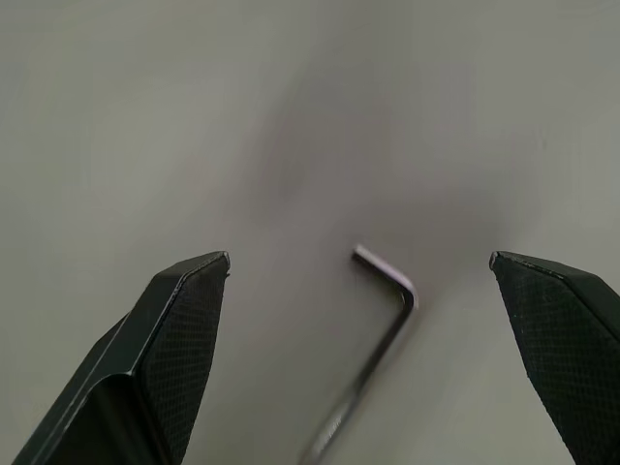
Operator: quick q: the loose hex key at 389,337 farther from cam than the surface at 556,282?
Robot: Yes
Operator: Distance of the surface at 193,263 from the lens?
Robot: 0.088 m
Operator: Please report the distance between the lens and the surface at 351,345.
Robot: 0.112 m
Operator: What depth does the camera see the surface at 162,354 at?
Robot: 0.063 m
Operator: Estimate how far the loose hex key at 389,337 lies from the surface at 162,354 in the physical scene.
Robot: 0.069 m
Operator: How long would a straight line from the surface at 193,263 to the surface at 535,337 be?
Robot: 0.077 m
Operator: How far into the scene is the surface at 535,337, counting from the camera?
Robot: 0.082 m
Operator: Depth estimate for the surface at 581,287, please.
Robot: 0.071 m
